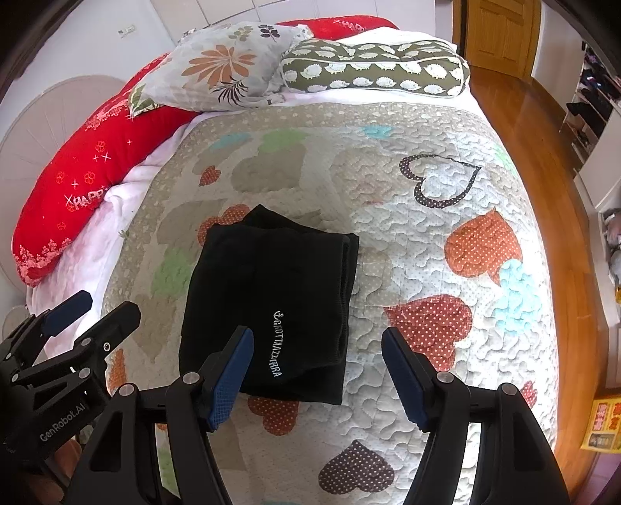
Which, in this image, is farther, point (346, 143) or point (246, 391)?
point (346, 143)

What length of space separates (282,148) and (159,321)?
336 mm

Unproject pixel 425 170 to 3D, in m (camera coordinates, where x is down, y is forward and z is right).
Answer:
(-0.117, 0.296, 0.160)

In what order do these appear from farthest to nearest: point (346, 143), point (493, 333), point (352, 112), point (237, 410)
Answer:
point (352, 112), point (346, 143), point (237, 410), point (493, 333)

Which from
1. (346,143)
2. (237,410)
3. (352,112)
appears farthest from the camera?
(352,112)

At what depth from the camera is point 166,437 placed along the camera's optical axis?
214 mm

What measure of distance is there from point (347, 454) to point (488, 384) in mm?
169

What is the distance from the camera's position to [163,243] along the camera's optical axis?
1.199ft

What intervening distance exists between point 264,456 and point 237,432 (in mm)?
43

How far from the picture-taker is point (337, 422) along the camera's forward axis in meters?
0.20

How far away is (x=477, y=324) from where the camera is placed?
0.20 meters

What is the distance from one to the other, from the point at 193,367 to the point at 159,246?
254 mm

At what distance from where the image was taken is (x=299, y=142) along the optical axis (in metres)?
0.38

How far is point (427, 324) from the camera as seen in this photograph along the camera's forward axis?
21.8 cm

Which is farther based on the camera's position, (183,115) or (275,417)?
(183,115)

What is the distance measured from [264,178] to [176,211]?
18.2 centimetres

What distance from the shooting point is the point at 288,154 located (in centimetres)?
36.5

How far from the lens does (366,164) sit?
0.33 meters

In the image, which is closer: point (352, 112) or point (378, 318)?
point (378, 318)

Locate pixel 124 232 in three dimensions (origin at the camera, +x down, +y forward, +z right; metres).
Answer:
(-0.050, 0.398, -0.399)

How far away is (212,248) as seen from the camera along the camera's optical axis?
0.26 metres

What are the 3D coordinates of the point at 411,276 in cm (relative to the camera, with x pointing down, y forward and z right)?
(2.5, 24.1, 10.9)

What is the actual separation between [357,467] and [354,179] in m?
0.36
